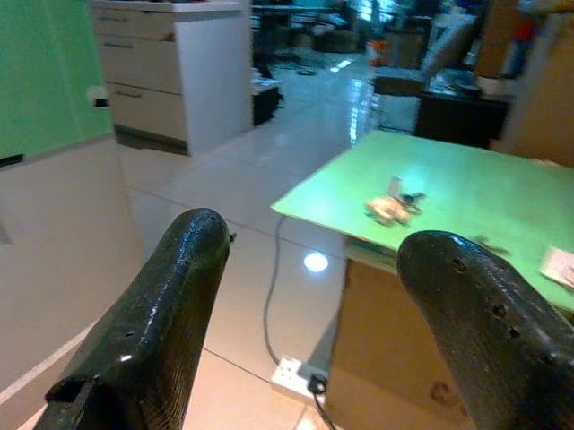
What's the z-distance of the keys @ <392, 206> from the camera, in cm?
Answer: 48.4 cm.
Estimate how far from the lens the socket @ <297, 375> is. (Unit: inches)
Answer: 35.4 in.
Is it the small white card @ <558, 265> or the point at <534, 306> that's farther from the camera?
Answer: The small white card @ <558, 265>.
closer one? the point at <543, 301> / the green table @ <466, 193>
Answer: The point at <543, 301>.
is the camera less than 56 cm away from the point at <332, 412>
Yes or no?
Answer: No.
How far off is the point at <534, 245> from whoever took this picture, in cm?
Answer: 46.6 cm.
